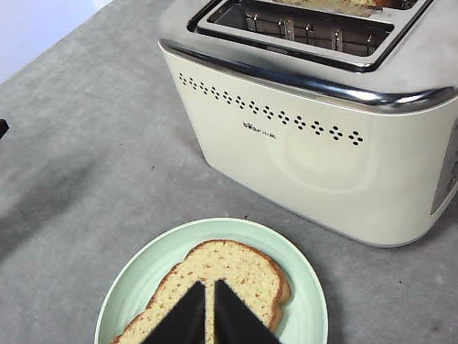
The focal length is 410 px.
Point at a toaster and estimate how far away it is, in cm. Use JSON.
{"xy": [341, 112], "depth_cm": 25.5}
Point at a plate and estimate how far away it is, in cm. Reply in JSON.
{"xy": [303, 329], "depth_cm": 33.9}
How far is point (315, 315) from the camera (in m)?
0.343
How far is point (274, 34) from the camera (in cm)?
34.5
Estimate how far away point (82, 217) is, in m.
0.488
